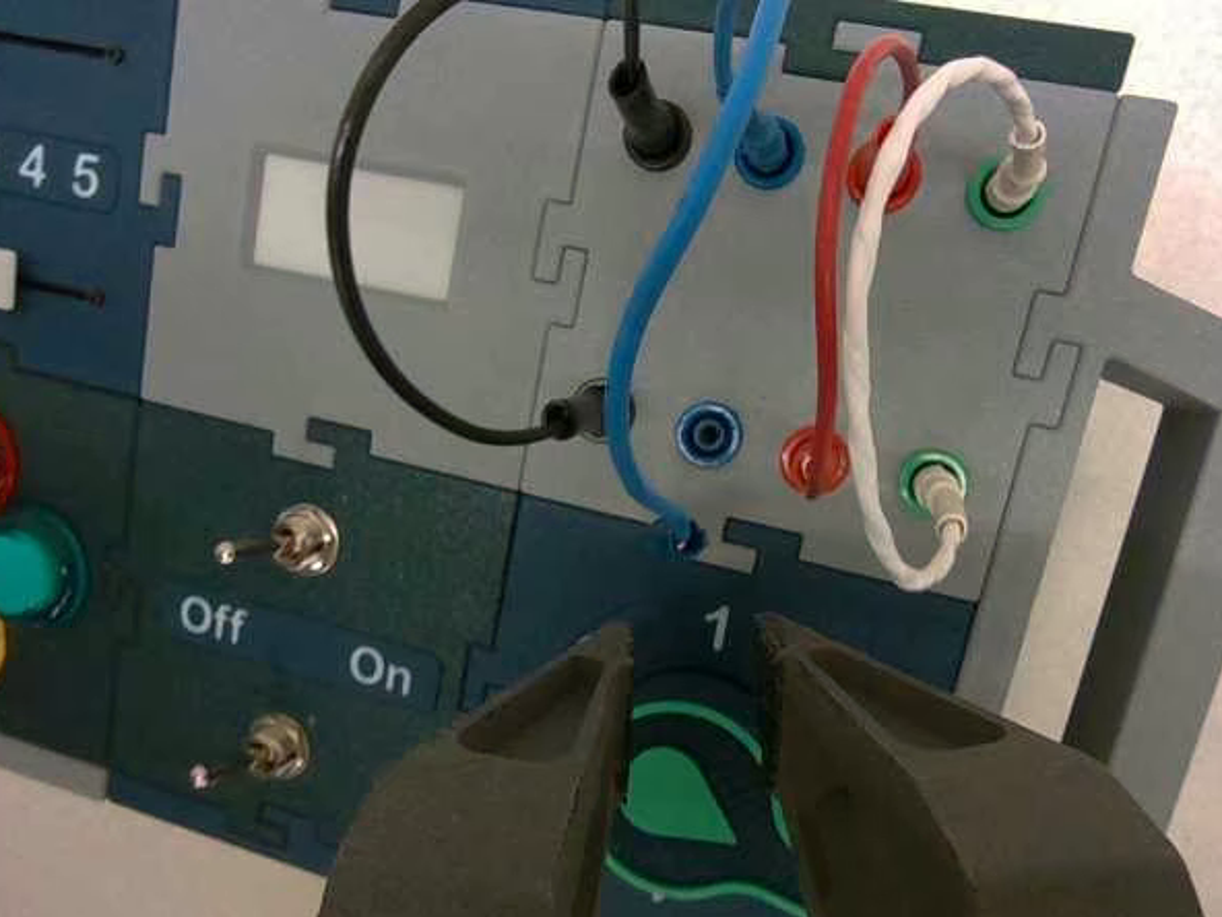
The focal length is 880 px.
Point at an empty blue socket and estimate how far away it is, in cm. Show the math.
Position in the image: (709, 430)
Edges: (709, 399), (709, 467)
Span in pixels = 467 - 399 = 68 px
Physical span ≈ 1.4 cm
Distance = focal length * physical span / span in pixels = 880 * 1.4 / 68 = 18.1 cm
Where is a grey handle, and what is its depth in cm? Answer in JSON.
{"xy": [1198, 517], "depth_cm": 16.6}
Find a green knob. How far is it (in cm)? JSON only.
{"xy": [673, 796], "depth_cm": 17.4}
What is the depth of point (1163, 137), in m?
0.16
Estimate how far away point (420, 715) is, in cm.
20.7
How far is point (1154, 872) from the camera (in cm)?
7.1
